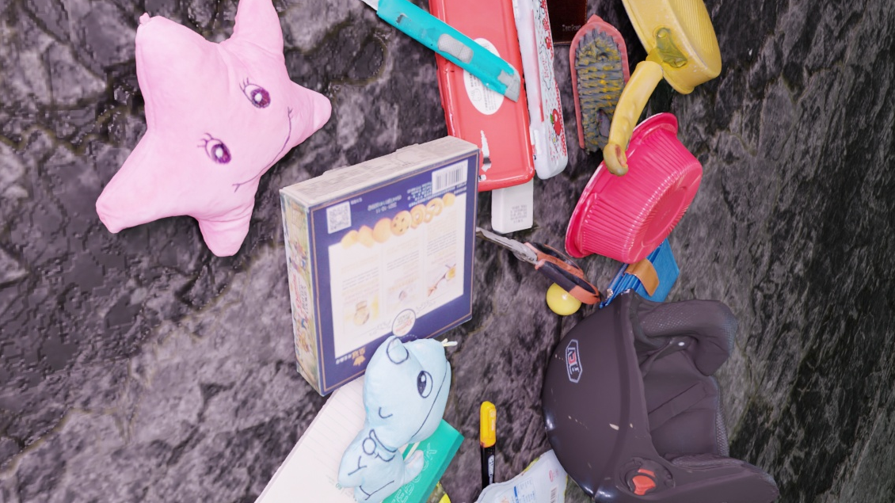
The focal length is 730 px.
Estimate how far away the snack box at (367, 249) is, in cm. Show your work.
Opposite edges: (474, 145), (319, 393)
Actual size ≈ 25.2 cm
Apparent size = √((474 - 319)² + (393 - 145)²) = 292 px
Depth = focal length × actual size / apparent size = 730 × 25.2 / 292 = 63.0 cm
